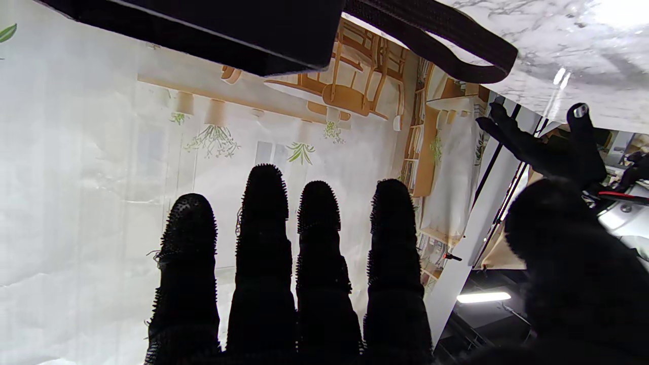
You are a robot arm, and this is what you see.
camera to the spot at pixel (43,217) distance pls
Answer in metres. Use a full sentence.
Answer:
Looking through the camera, the spot at pixel (43,217) is about 0.433 m away.
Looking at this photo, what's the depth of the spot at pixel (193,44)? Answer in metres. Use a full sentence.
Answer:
The spot at pixel (193,44) has a depth from the camera of 0.223 m.
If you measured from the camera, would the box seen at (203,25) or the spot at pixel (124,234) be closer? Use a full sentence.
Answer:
The box seen at (203,25) and the spot at pixel (124,234) differ in depth, and the closer of them is the box seen at (203,25).
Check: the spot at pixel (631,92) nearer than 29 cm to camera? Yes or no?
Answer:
no
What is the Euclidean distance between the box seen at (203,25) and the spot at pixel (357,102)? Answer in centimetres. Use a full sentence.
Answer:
Going straight from the box seen at (203,25) to the spot at pixel (357,102) covers 69.5 cm.
